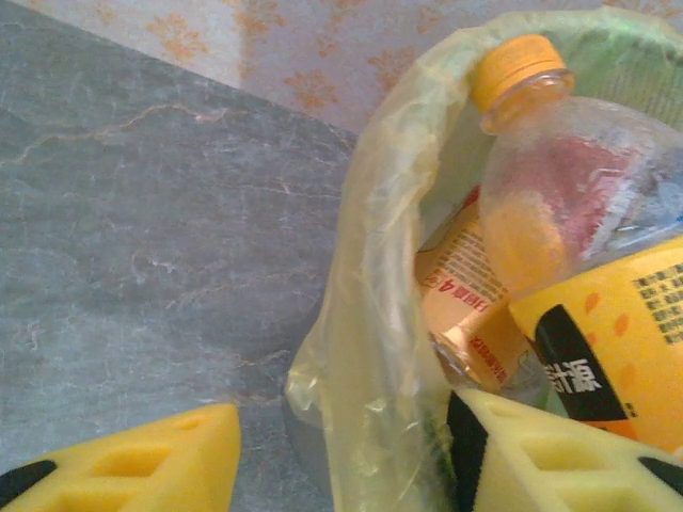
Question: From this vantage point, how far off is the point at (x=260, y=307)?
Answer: 37.4 cm.

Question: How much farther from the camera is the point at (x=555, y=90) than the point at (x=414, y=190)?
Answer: 2.9 cm.

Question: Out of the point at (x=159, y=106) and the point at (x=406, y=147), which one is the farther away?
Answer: The point at (x=159, y=106).

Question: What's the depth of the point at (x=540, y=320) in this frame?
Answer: 12.0 cm.

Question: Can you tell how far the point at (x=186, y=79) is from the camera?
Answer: 44.2 cm.

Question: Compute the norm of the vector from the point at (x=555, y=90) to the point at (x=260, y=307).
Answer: 29.2 cm.

